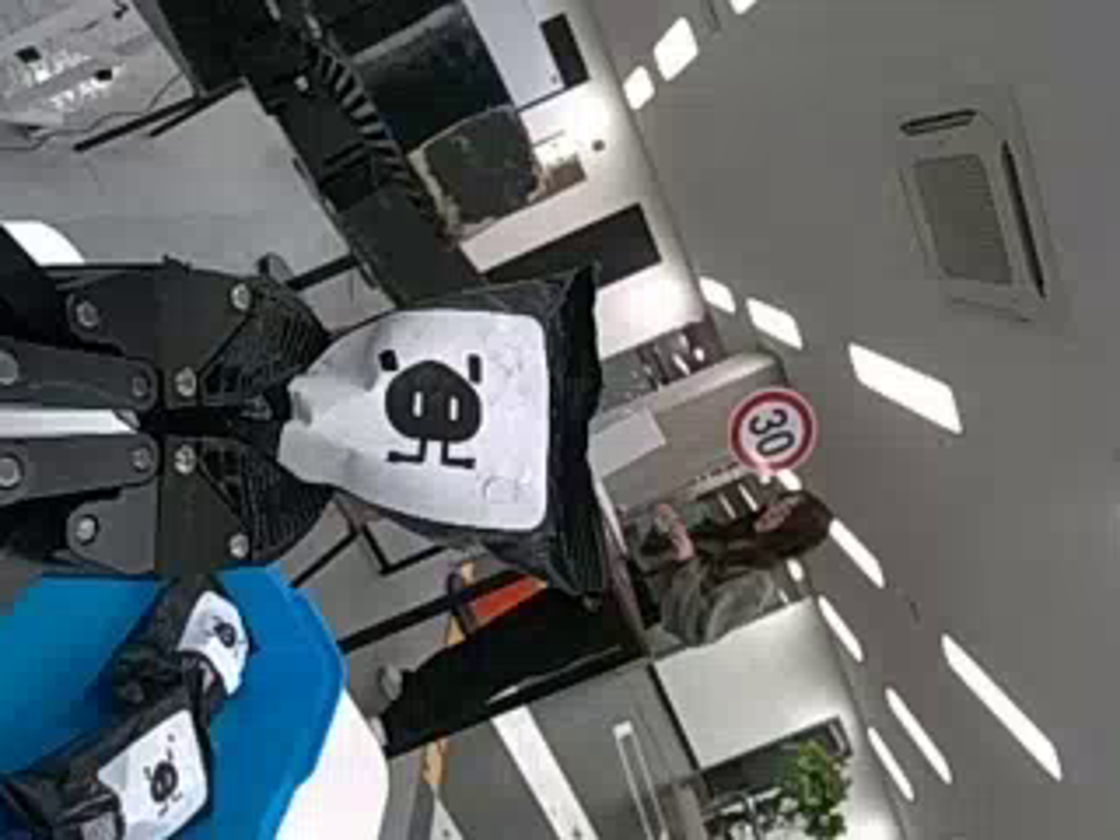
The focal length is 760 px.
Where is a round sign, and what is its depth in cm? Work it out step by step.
Pixel: (775, 421)
Endpoints: (729, 430), (817, 430)
Size in pixels = 817 - 729 = 88 px
Physical size ~ 43.7 cm
Depth = focal length * physical size / size in pixels = 760 * 43.7 / 88 = 377.4 cm
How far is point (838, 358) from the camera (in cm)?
483.7
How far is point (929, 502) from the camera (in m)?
4.399
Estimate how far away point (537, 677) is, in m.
1.993
